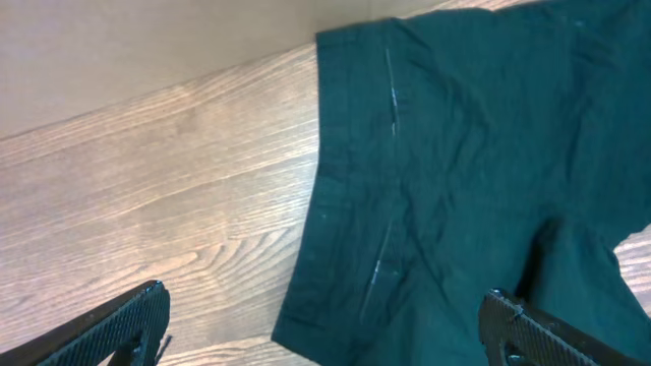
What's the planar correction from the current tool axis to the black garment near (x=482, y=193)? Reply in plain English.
Go 19.3 centimeters to the right and 11.8 centimeters down.

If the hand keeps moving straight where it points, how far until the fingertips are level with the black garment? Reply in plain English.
About 29.1 centimeters, forward only.

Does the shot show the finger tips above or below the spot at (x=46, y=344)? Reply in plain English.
In the shot, the finger tips are above the spot at (x=46, y=344).

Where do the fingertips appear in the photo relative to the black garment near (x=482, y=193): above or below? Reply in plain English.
The fingertips appear below the black garment near (x=482, y=193) in the photo.

